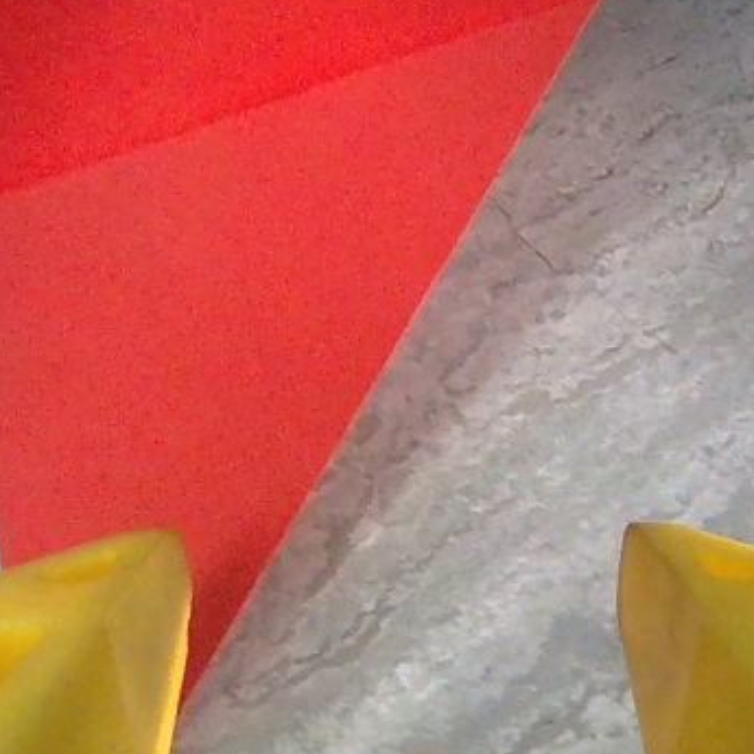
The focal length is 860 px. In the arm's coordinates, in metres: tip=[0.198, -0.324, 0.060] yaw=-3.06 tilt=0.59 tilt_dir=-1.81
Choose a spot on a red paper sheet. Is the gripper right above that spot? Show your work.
Red paper sheet: pixel (171, 322)
Where the gripper would land: (344, 503)
Error right in the image ~ -0.027 m
Error up in the image ~ 0.028 m
Image right, in the arm's axes = (cos(yaw), sin(yaw)) = (cos(-3.06), sin(-3.06)) = (-0.997, -0.082)
Image up, in the arm's axes = (-sin(yaw), cos(yaw)) = (0.082, -0.997)
Move = error right * image right + error up * image up = -0.027 * (-0.997, -0.082) + 0.028 * (0.082, -0.997) = (0.029, -0.026) m
Target = tip + move = (0.198, -0.324) + (0.029, -0.026) = (0.227, -0.350) m
Distance to move = sqrt(0.029**2 + (-0.026)**2) = 0.039 m
Lined up (within 0.02 m)? 0.039 >= 0.02, so no
